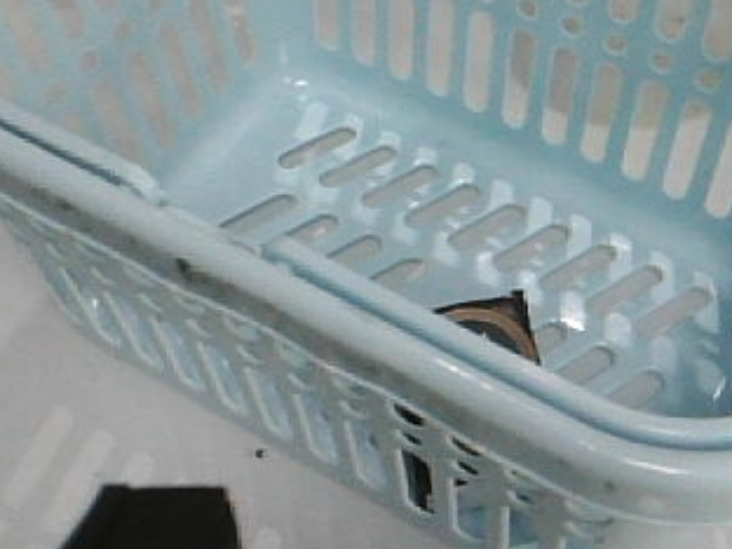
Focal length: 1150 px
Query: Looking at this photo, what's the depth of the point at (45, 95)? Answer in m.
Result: 0.420 m, roughly.
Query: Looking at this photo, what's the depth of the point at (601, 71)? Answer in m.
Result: 0.447 m, roughly.
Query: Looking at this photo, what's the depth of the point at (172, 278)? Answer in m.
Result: 0.279 m, roughly.
